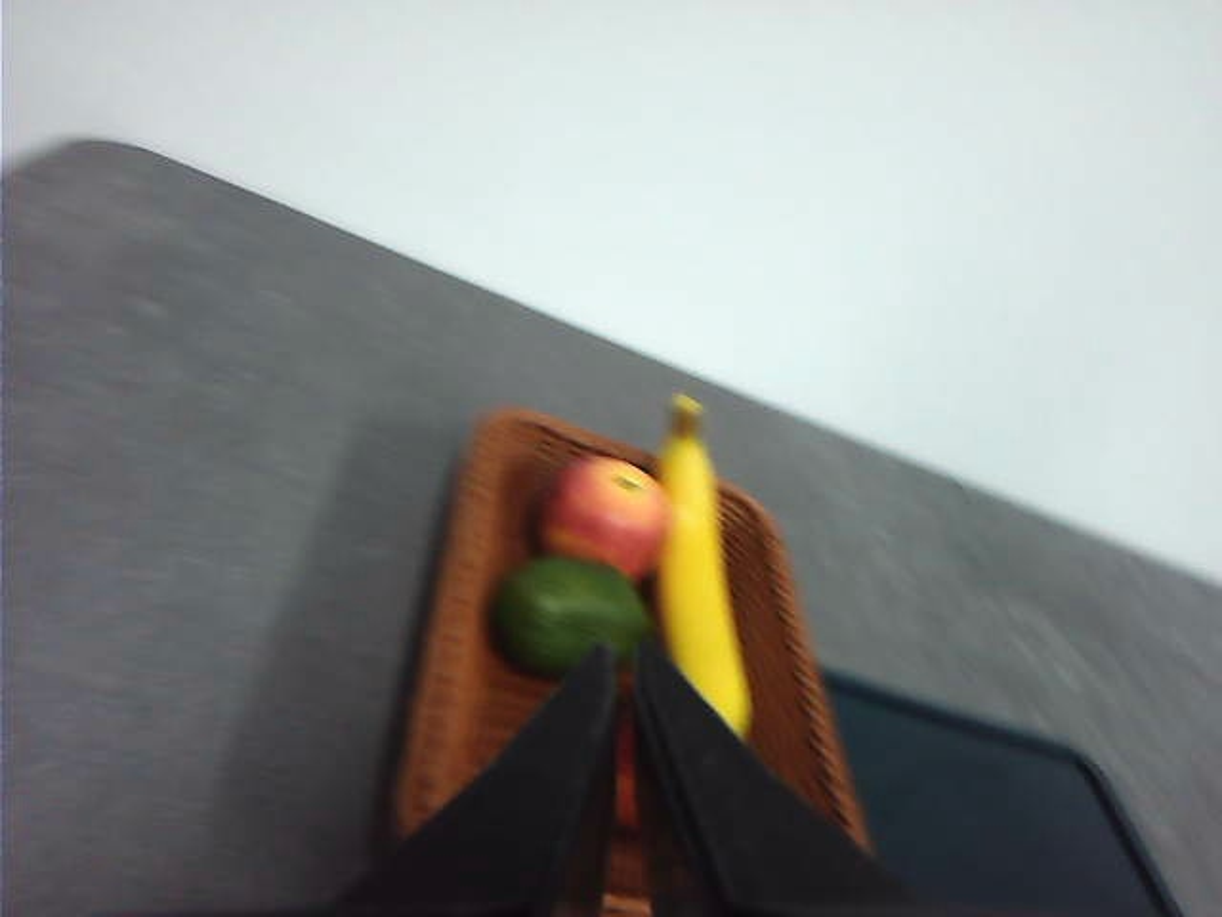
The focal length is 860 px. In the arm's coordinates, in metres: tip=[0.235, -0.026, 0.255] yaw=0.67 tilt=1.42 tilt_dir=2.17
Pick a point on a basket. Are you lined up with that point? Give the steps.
Basket: pixel (449, 669)
Going straight down, the gripper lands: below the picture
Error right in the picture ≈ -0.002 m
Error up in the picture ≈ 0.161 m
Picture right, in the arm's axes = (cos(yaw), sin(yaw)) = (cos(0.67), sin(0.67)) = (0.784, 0.621)
Picture up, in the arm's axes = (-sin(yaw), cos(yaw)) = (-0.621, 0.784)
Move = error right × picture right + error up × picture up = -0.002 × (0.784, 0.621) + 0.161 × (-0.621, 0.784) = (-0.102, 0.125) m
Target = tip + move = (0.235, -0.026) + (-0.102, 0.125) = (0.133, 0.099) m
Length of the move = √((-0.102)² + 0.125²) = 0.161 m
Lined up (within 0.02 m)? 0.161 ≥ 0.02, so no
